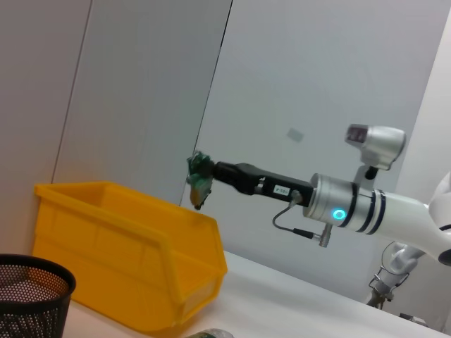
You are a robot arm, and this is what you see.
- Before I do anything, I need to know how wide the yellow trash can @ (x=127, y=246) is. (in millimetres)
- 239 mm or so.
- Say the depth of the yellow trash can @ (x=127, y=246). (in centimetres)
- The yellow trash can @ (x=127, y=246) sits about 46.6 cm away.
